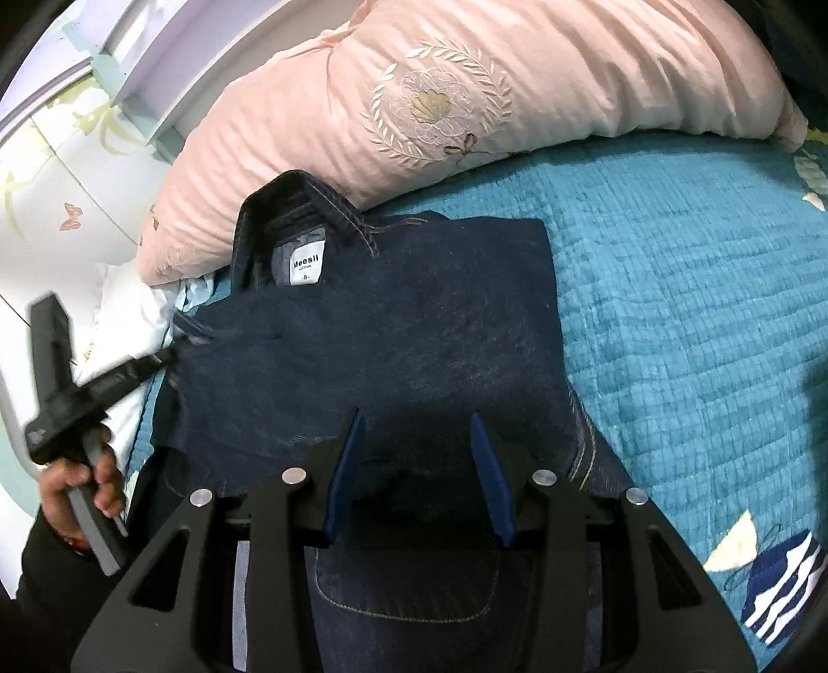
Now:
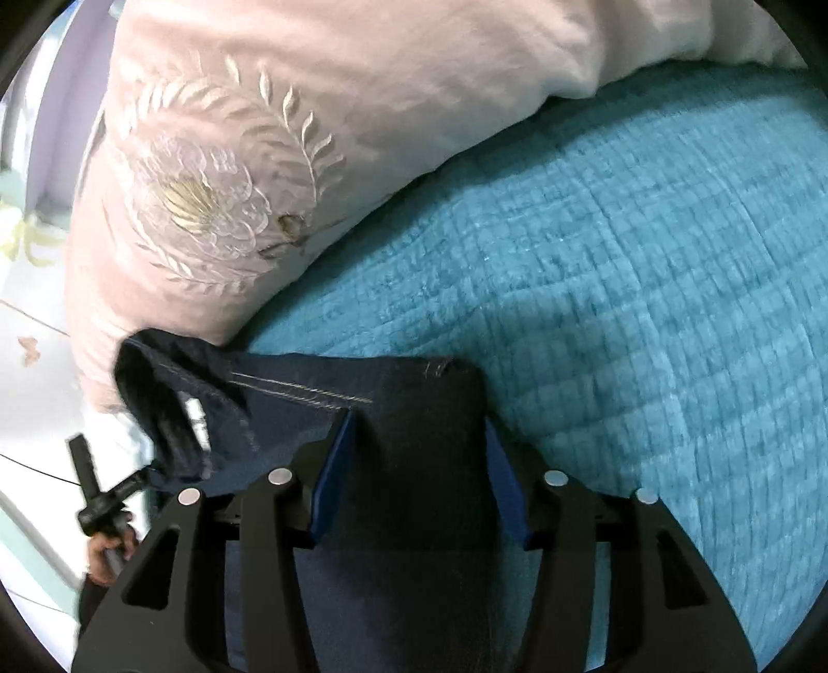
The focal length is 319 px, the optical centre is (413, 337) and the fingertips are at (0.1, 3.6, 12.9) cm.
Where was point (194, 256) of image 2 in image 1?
[404, 133]
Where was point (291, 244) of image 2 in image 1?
[461, 151]
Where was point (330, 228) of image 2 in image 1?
[481, 153]
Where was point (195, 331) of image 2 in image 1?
[354, 187]
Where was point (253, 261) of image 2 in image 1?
[438, 150]
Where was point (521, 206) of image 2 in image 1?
[572, 176]
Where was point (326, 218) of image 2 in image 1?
[484, 146]
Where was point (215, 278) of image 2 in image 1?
[406, 152]
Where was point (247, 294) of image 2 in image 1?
[413, 171]
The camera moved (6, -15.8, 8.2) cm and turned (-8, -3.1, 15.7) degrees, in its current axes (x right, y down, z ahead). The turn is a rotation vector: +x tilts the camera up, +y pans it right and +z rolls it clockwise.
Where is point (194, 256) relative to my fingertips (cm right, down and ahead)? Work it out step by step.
In image 1: (404, 133)
Lens distortion: too large to triangulate
Depth ≈ 12.3 cm
Right of the camera ≈ -10.5 cm
Down from the camera ≈ -3.9 cm
Offset = (right, down, depth) − fingertips = (-10.5, -3.9, 12.3) − (0.1, 3.6, 12.9) = (-10.6, -7.5, -0.6) cm
Would closing now pinch that exact spot? no
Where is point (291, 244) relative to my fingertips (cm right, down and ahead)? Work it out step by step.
In image 1: (461, 151)
Lens distortion: too large to triangulate
Depth ≈ 13.4 cm
Right of the camera ≈ -5.6 cm
Down from the camera ≈ -4.2 cm
Offset = (right, down, depth) − fingertips = (-5.6, -4.2, 13.4) − (0.1, 3.6, 12.9) = (-5.7, -7.8, 0.5) cm
Would closing now pinch that exact spot? no
